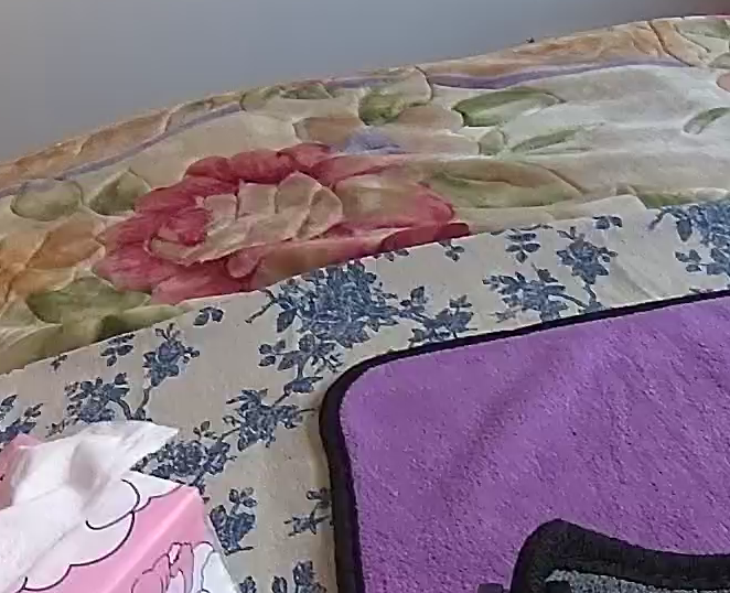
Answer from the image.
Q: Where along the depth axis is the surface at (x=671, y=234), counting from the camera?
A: Roughly 0.434 meters from the viewpoint.
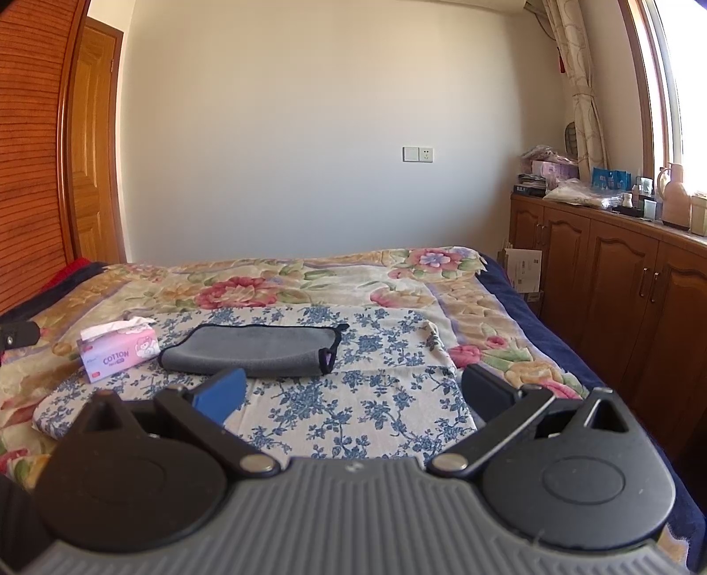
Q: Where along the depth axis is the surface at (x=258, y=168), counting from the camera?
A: Roughly 1.713 meters from the viewpoint.
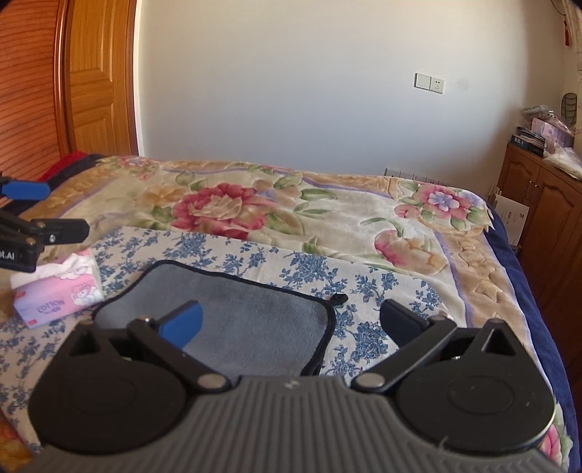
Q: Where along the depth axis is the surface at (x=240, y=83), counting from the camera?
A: Roughly 1.388 meters from the viewpoint.
